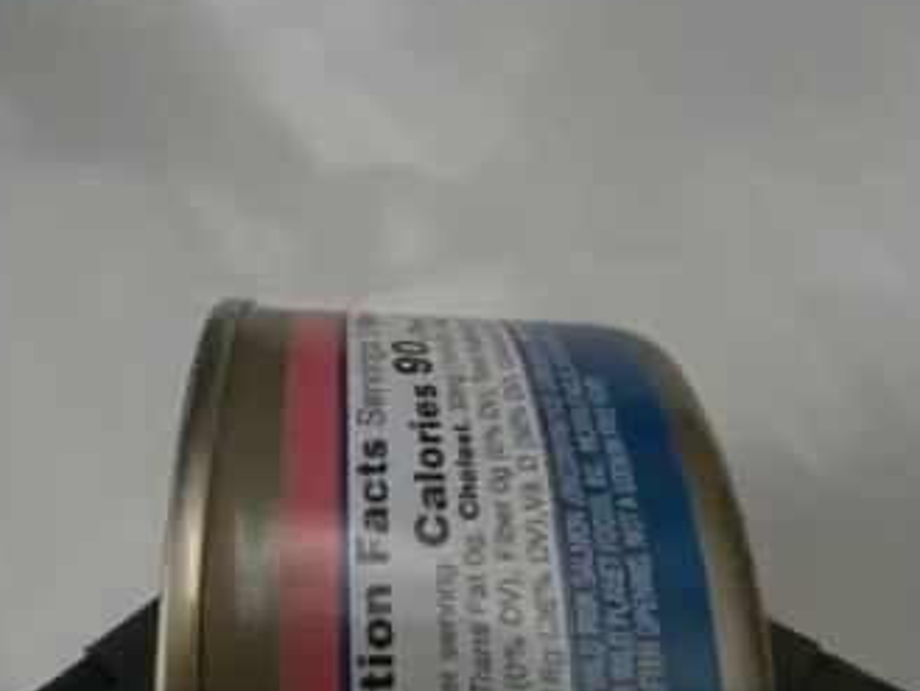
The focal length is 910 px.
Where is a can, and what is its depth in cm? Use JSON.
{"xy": [465, 672], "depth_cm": 6.2}
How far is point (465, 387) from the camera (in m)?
0.07
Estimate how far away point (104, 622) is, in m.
0.24
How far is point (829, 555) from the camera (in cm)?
15.4
